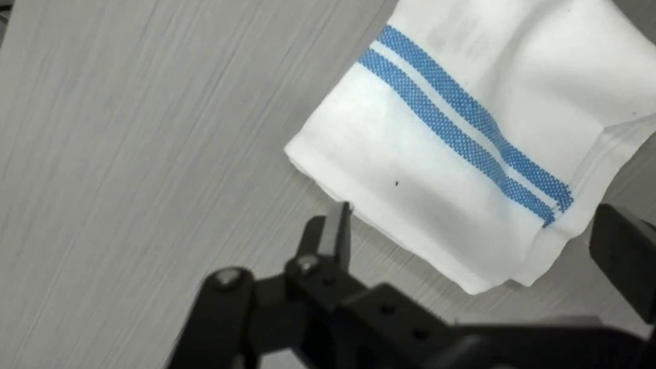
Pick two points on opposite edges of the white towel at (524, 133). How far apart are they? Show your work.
True size ≈ 15.0 cm
Edges: (384, 28), (603, 193)
Size in the image = √((603 - 384)² + (193 - 28)²) = 274 px
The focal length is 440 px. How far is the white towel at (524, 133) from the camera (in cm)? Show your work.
Depth = focal length · true size / size in the image = 440 · 15.0 / 274 = 24.1 cm
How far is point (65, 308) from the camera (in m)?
0.331
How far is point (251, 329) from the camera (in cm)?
9.6
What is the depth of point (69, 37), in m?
0.245
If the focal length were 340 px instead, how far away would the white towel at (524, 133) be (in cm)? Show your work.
Depth = focal length · true size / size in the image = 340 · 15.0 / 274 = 18.6 cm
